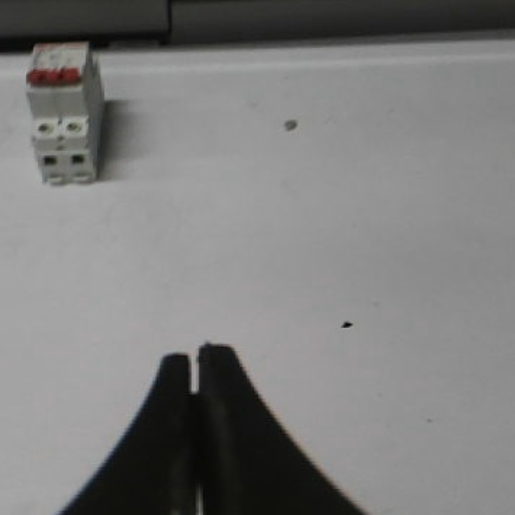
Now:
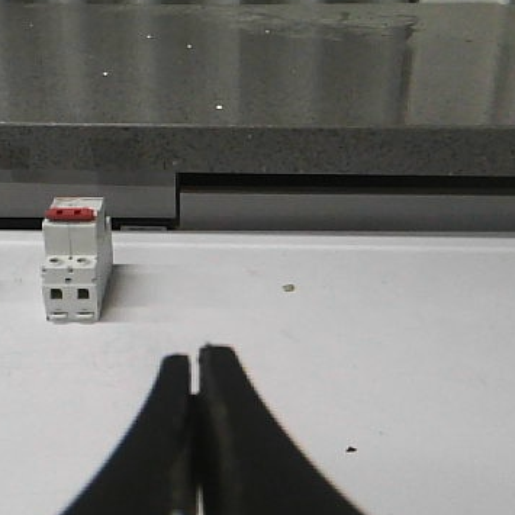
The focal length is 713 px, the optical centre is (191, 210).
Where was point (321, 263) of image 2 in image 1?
[327, 87]
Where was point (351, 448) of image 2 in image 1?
[347, 324]
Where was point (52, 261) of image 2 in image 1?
[41, 129]
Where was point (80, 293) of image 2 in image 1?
[74, 159]
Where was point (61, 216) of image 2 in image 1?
[44, 80]
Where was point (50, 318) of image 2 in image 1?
[46, 182]
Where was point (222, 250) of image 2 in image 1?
[221, 72]
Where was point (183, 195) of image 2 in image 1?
[175, 6]
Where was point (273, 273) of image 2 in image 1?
[274, 105]
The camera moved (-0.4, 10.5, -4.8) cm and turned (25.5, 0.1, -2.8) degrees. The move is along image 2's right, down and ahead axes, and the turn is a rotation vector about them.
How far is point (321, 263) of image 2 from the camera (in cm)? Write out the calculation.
Match in image 1: (327, 87)
Lens distortion: small
With the camera's turn undone = (327, 87) rotated by (-25.5, -0.1, 2.8) degrees = (327, 418)
Shift in y = 418 - 263 = 155 px
Pixels from centre = 418 - 210 = 208 px
Depth = (focal length · move down - pixels from centre · move ahead) / shift = (713 · 10.5 - 208 · (-4.8)) / 155 = (7486.5 - (-998.4)) / 155 = 8484.9 / 155 = 54.7 cm
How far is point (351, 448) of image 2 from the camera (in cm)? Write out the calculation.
Match in image 1: (347, 324)
Lens distortion: small
With the camera's turn undone = (347, 324) rotated by (-25.5, -0.1, 2.8) degrees = (361, 711)
Shift in y = 711 - 448 = 263 px
Pixels from centre = 711 - 210 = 501 px
Depth = (focal length · move down - pixels from centre · move ahead) / shift = (713 · 10.5 - 501 · (-4.8)) / 263 = (7486.5 - (-2404.8)) / 263 = 9891.3 / 263 = 37.6 cm
